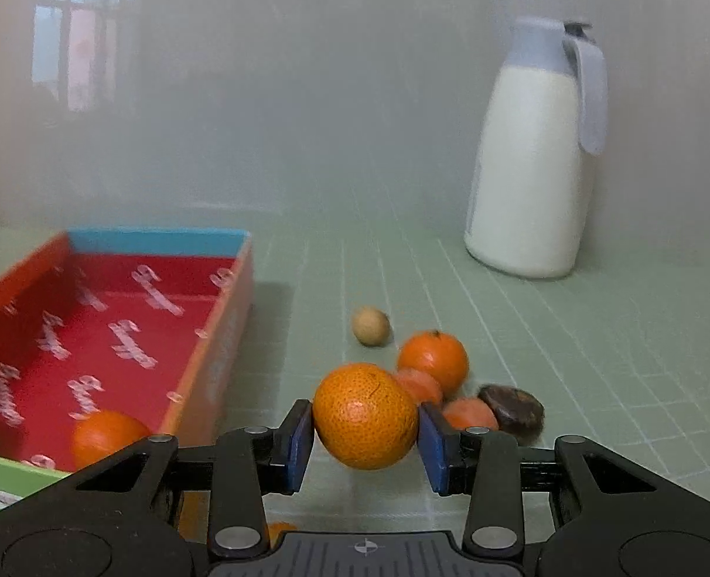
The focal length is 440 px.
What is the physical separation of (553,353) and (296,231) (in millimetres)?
323

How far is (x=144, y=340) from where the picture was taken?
0.285 m

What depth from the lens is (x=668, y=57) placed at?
43.7 cm

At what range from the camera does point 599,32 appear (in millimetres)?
434

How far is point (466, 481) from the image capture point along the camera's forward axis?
3.84 inches

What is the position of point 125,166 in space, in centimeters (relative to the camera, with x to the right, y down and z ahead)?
(-30.5, -16.5, 51.1)

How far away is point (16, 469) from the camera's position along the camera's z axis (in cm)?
10.7

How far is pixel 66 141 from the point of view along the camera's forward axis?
1.611 feet

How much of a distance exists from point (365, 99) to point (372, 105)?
0.010 metres

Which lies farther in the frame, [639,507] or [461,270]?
[461,270]

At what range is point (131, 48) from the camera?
0.447 meters

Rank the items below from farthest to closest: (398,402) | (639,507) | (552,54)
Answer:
(552,54)
(398,402)
(639,507)

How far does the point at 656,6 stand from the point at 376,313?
0.590 m

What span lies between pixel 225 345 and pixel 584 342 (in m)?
0.278

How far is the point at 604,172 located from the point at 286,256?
1.420 feet

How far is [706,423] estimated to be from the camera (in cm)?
23.2

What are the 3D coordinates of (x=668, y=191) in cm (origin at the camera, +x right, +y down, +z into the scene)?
(46.4, -15.0, 52.0)

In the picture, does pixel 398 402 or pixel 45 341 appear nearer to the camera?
pixel 398 402

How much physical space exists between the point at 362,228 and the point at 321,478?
0.379 meters

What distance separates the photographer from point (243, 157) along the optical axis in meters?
0.513

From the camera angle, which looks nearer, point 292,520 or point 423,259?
point 292,520

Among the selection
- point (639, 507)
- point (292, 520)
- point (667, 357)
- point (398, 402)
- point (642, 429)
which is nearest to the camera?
point (639, 507)

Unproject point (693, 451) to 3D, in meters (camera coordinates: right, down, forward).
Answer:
(0.220, 0.104, 0.207)
